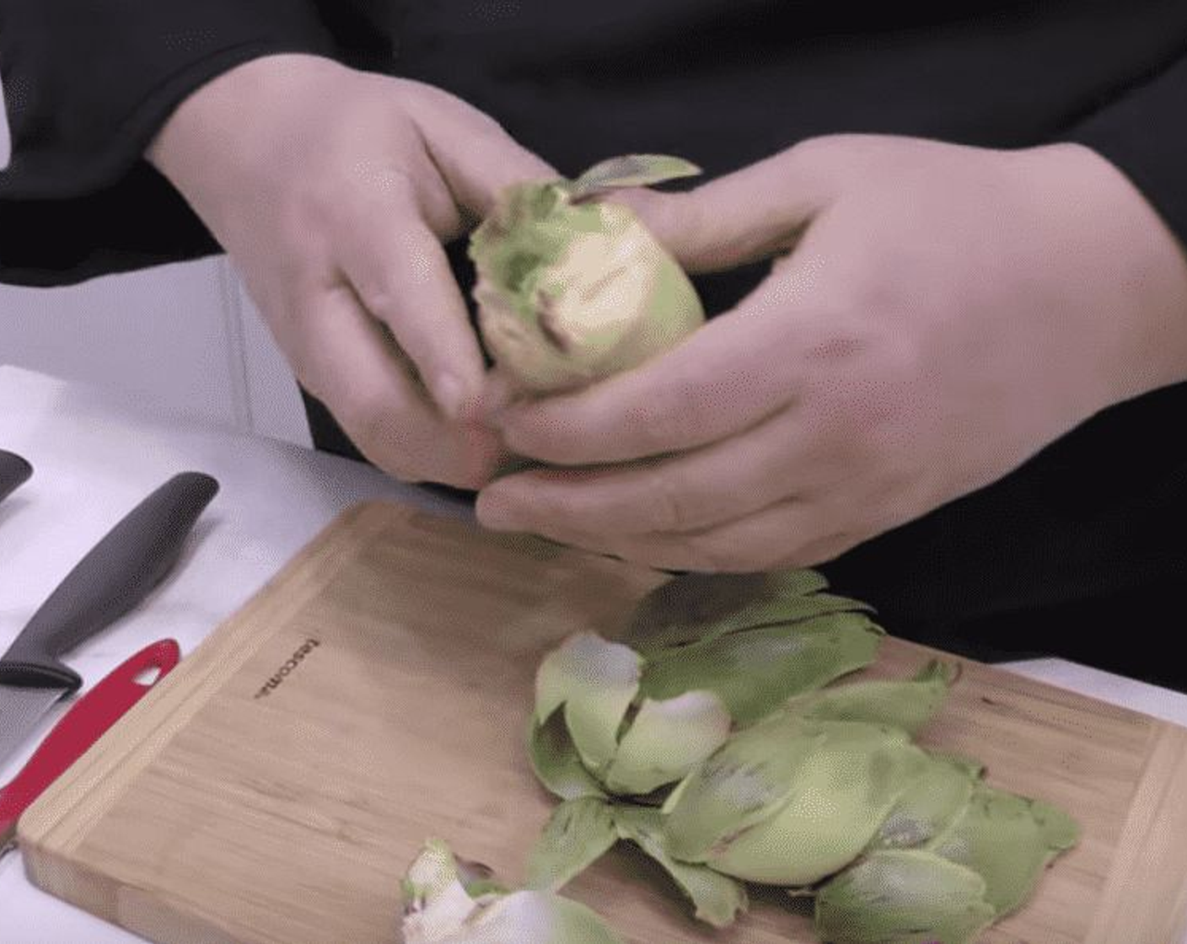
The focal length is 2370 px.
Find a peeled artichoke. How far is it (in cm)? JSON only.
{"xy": [578, 278], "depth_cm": 66.0}
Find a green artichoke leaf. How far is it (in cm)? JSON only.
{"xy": [765, 662], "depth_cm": 76.7}
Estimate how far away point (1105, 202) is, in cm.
69.0
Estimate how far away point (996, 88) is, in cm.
76.6
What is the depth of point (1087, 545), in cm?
82.9
